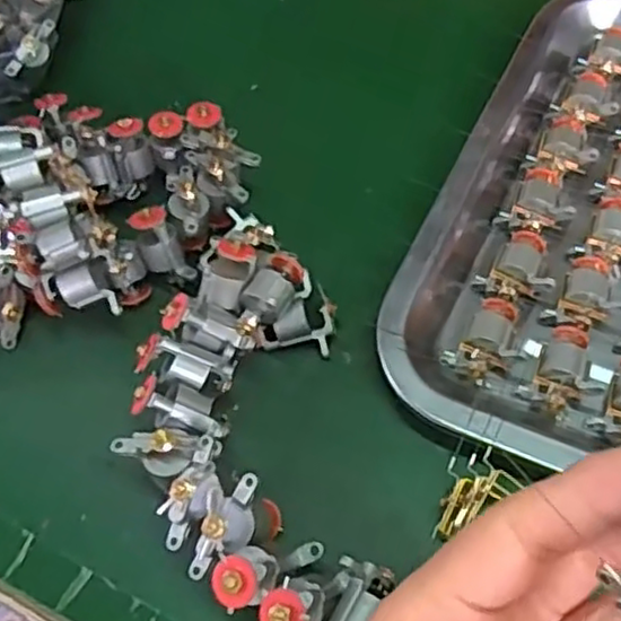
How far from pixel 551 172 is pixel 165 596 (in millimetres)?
223

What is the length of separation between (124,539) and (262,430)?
5.8 cm

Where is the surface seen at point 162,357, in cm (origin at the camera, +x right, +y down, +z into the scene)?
(-5.1, 1.6, 27.2)

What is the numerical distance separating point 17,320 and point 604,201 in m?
0.244

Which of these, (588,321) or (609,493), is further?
(588,321)

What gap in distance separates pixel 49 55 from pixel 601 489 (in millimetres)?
349

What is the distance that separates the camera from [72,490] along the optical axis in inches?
11.08

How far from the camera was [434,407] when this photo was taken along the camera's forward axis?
0.265 m

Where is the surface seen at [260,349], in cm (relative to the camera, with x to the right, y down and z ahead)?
(-1.9, 1.5, 29.8)

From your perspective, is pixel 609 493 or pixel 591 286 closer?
pixel 609 493

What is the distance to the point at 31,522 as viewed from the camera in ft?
0.908

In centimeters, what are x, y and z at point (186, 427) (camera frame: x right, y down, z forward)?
(-4.1, 3.9, 26.5)

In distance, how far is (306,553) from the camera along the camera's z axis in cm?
24.3

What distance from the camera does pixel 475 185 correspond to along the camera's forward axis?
0.327 metres

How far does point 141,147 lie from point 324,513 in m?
0.179

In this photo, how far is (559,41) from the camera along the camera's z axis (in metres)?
0.380

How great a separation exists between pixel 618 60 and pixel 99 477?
0.297 meters

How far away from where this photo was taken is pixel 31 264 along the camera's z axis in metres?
0.294

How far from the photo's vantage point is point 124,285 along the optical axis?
1.015 feet

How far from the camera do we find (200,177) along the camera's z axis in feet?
1.055
